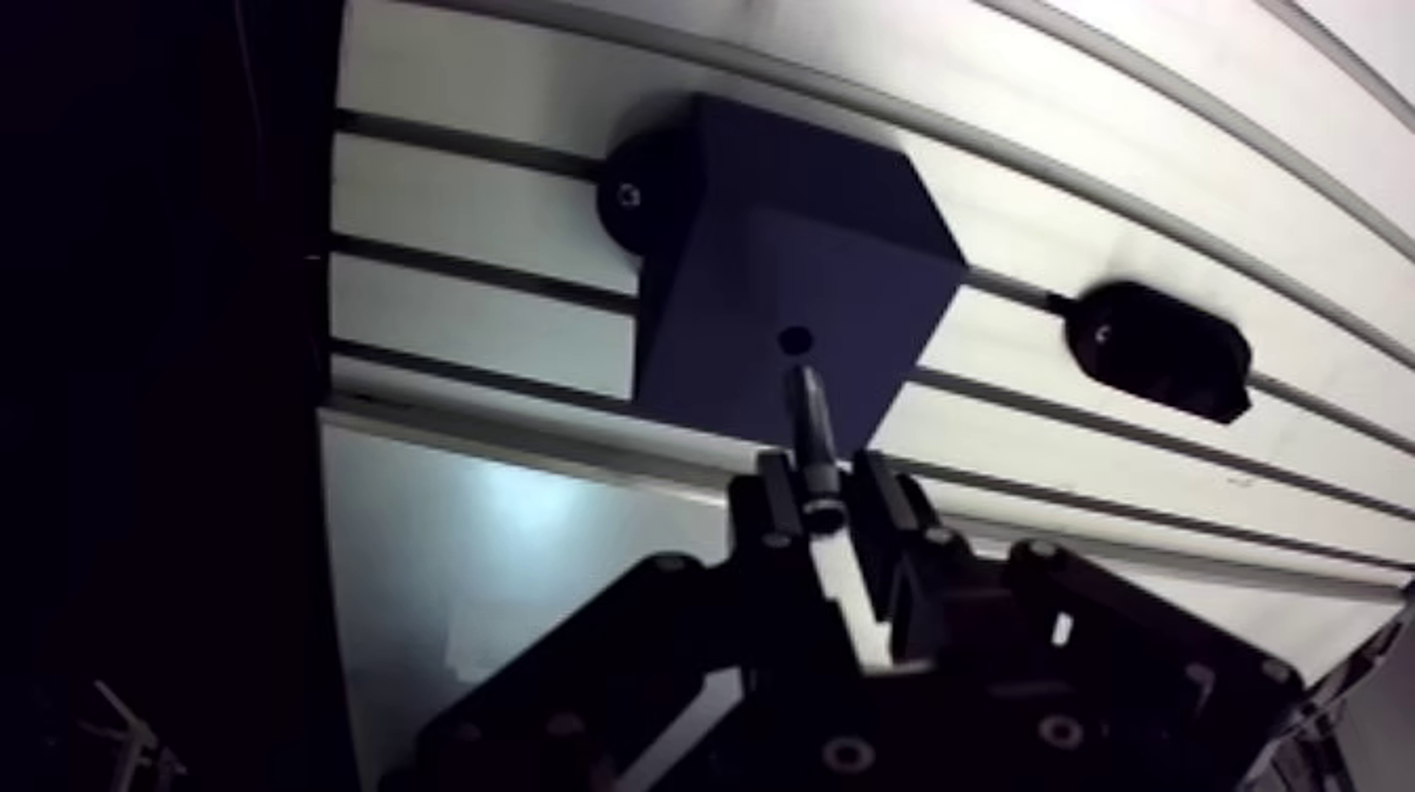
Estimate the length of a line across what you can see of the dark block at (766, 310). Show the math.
Actual size ≈ 9.9 cm
Opposite edges: (737, 435), (809, 125)
Size in the image = √((809 - 737)² + (435 - 125)²) = 318 px
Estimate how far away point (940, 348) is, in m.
0.310
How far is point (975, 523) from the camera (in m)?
0.379
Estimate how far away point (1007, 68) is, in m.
0.231
